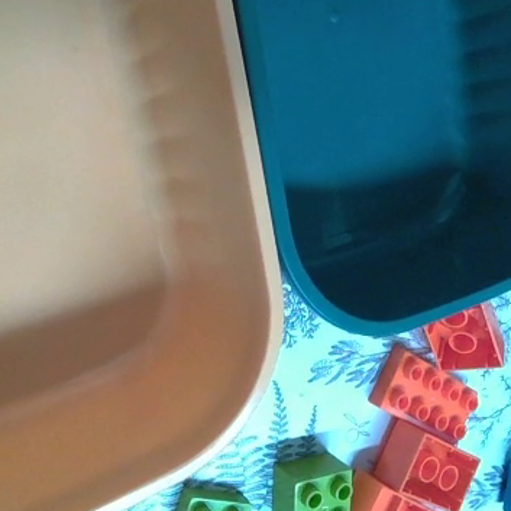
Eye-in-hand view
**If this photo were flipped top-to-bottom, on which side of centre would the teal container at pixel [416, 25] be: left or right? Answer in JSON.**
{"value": "right"}

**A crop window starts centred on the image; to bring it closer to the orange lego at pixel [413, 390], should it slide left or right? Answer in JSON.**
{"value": "right"}

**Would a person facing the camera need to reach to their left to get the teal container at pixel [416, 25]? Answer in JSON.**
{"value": "yes"}

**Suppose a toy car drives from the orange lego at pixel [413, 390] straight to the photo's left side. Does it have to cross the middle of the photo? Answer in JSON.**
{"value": "yes"}

